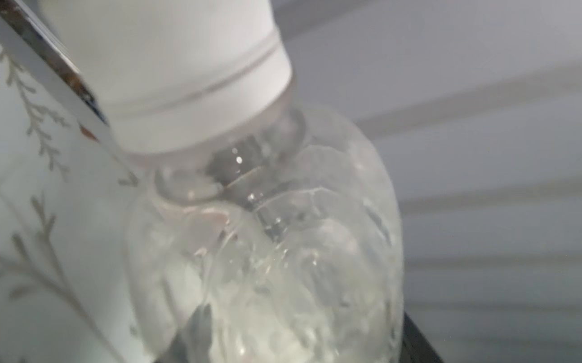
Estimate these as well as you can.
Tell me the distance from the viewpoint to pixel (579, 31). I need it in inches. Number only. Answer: 3.6
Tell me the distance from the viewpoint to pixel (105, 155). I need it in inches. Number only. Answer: 4.3
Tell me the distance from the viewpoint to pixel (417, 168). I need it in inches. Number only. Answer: 5.9
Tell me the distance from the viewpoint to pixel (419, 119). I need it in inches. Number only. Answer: 5.1
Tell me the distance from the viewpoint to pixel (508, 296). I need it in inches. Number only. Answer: 8.2
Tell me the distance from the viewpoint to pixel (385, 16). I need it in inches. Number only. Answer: 4.1
